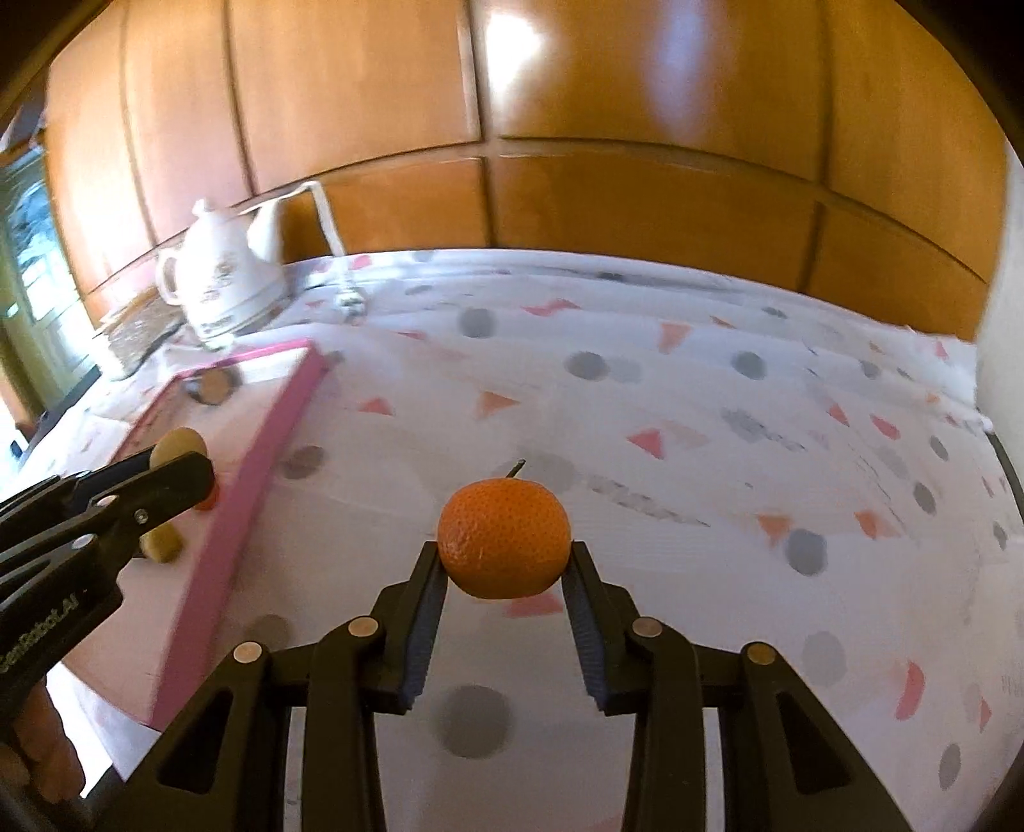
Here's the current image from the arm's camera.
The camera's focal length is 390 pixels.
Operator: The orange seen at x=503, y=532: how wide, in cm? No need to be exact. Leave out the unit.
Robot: 4
